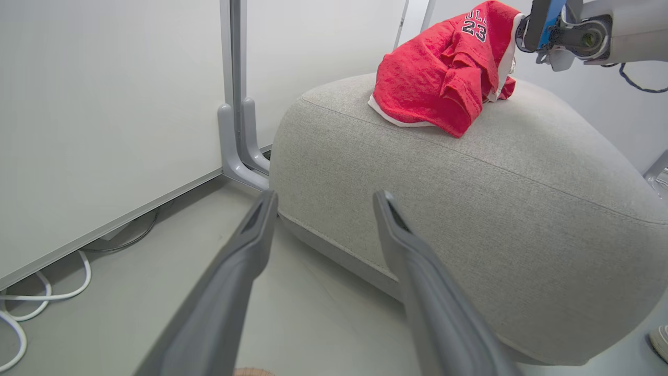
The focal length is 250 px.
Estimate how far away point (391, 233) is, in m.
0.08
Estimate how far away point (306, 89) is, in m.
0.86
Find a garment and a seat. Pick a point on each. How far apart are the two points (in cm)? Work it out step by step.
Garment: pixel (441, 74), depth: about 30.2 cm
Seat: pixel (534, 209), depth: about 27.2 cm
Difference across the image: about 18.3 cm
Depth difference = 30.2 - 27.2 = 3.0 cm
Total distance = sqrt(difference across the image^2 + depth difference^2) = sqrt(18.3^2 + 3.0^2) = 18.5 cm
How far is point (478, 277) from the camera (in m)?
0.32
